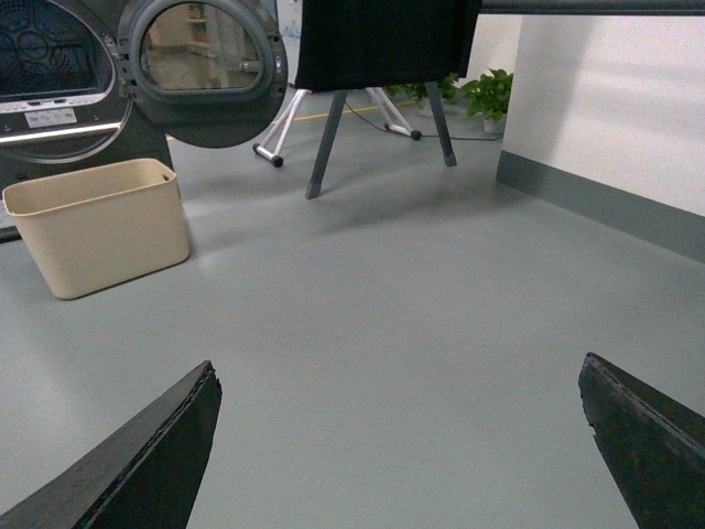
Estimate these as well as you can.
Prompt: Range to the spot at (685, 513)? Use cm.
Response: 7.2 cm

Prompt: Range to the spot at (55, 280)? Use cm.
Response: 102.9 cm

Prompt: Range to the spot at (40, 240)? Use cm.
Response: 97.0 cm

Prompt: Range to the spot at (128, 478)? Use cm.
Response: 6.7 cm

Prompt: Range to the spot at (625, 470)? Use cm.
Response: 8.5 cm

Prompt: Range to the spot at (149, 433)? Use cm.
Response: 7.5 cm

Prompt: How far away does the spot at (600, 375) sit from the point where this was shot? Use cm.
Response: 9.1 cm

